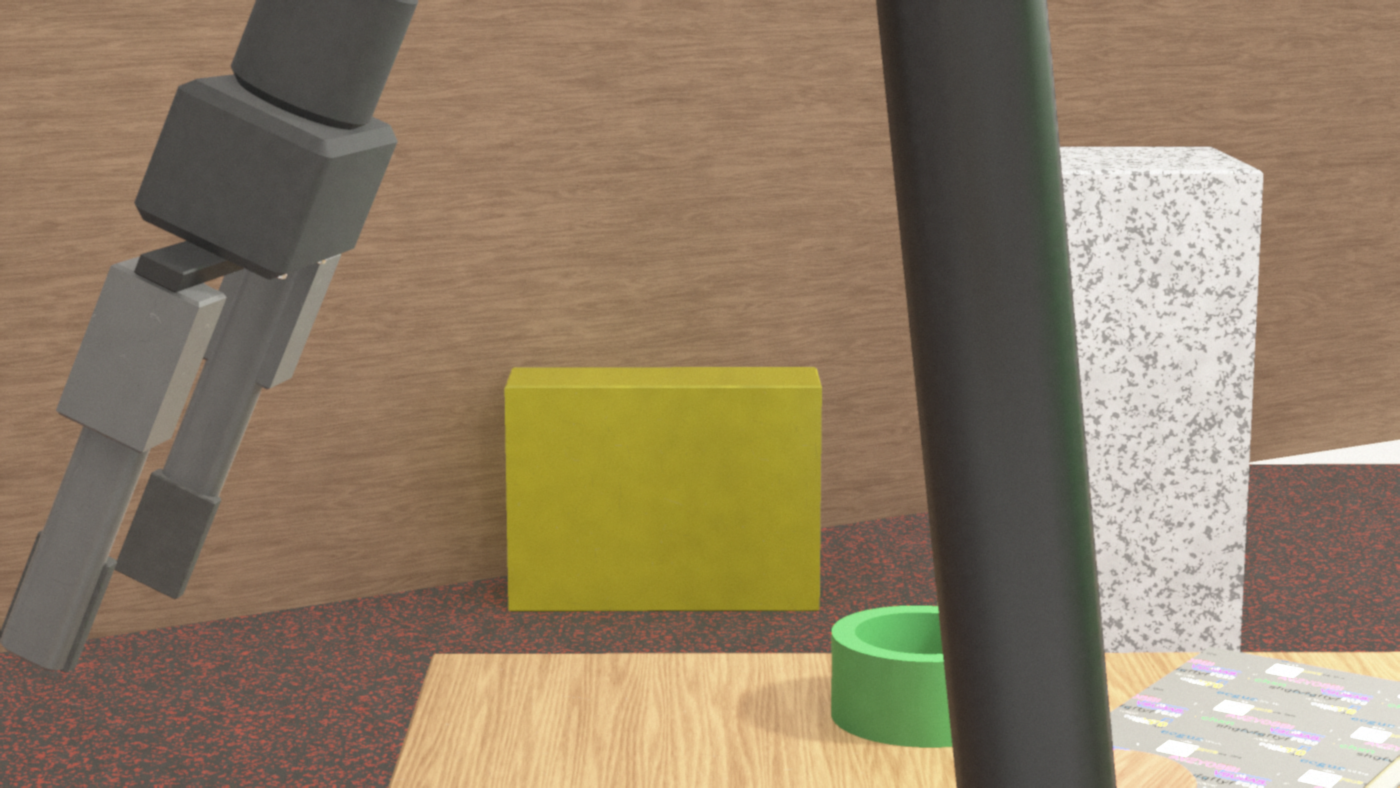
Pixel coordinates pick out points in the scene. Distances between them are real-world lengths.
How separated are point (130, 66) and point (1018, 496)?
3800 millimetres

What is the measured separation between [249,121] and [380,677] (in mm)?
3602

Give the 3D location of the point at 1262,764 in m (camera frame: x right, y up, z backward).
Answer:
(0.282, -0.186, -1.192)

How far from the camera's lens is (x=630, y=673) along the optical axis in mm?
1387

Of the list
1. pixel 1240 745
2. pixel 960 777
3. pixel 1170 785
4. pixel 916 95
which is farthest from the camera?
pixel 1240 745

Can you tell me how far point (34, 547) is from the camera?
0.66 meters

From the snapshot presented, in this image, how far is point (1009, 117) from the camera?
620mm

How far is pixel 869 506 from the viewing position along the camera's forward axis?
17.049ft

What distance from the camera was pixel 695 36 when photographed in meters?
4.78

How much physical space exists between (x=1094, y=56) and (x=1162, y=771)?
4497 mm

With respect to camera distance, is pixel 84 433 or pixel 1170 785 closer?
pixel 84 433

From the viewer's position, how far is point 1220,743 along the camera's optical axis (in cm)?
122.1

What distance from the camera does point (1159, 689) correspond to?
1304 millimetres

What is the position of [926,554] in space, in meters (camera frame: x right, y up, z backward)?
(0.470, -0.333, -4.936)

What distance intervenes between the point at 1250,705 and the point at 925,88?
74.1cm

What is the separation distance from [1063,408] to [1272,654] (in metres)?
0.83

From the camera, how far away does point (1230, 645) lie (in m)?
3.59

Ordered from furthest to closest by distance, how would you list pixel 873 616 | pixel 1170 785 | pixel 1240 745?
pixel 873 616 > pixel 1240 745 > pixel 1170 785

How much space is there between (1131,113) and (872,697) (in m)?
4.26

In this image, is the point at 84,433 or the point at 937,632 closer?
the point at 84,433

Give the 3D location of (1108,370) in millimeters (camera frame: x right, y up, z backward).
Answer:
(601, 35, -3501)

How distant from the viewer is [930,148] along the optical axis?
0.62m

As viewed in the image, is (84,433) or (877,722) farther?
(877,722)
